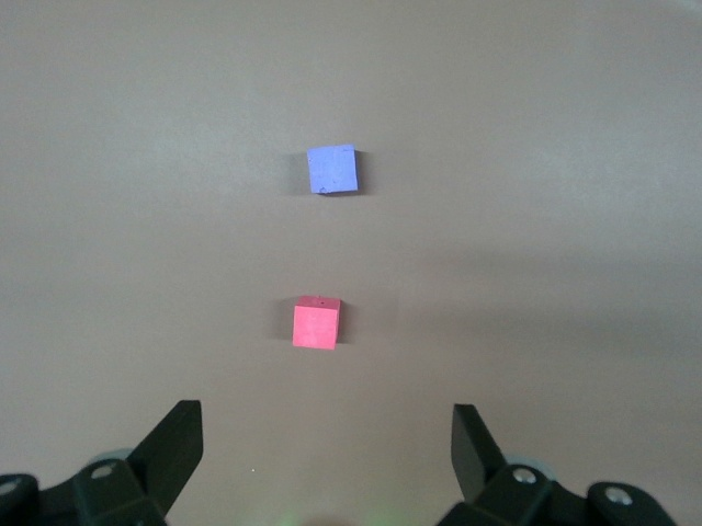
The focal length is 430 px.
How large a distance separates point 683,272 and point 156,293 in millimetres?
795

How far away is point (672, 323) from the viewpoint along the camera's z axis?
0.64m

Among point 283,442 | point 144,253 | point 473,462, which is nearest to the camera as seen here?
point 473,462

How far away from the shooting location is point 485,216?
2.034 feet

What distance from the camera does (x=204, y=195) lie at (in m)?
0.62

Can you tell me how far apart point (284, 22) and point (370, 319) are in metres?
0.44

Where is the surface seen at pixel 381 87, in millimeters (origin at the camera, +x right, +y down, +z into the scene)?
(37, -253, 593)

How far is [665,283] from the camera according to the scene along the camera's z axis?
62.9 cm

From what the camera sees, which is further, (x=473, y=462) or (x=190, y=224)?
(x=190, y=224)

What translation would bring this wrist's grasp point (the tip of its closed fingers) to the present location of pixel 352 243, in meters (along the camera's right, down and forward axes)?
(0.008, -0.098, 0.467)

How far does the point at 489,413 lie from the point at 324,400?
263 mm

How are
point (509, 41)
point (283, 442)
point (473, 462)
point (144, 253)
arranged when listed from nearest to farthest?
1. point (473, 462)
2. point (509, 41)
3. point (144, 253)
4. point (283, 442)

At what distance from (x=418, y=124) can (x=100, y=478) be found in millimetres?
580

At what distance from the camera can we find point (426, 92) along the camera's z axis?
23.35 inches

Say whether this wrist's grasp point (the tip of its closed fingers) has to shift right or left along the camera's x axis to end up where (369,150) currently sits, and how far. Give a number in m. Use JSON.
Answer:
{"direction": "right", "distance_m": 0.031}

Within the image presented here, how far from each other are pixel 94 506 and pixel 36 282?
0.71 m

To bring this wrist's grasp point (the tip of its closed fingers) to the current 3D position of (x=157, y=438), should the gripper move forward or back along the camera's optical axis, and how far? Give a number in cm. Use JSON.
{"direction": "back", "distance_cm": 4.4}

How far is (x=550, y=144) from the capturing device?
1.972 ft

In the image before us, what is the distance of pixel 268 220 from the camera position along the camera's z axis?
62.9 cm

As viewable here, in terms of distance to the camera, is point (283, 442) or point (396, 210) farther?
point (283, 442)

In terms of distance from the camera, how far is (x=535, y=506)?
3.70 inches

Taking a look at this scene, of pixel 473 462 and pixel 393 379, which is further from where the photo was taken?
pixel 393 379

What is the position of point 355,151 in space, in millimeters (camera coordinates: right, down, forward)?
(2, -166, 609)

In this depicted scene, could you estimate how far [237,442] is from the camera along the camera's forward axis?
2.259 feet

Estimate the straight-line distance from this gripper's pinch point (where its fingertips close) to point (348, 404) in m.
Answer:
0.53

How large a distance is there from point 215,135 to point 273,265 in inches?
8.10

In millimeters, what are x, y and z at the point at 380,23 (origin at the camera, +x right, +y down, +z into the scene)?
(35, -335, 579)
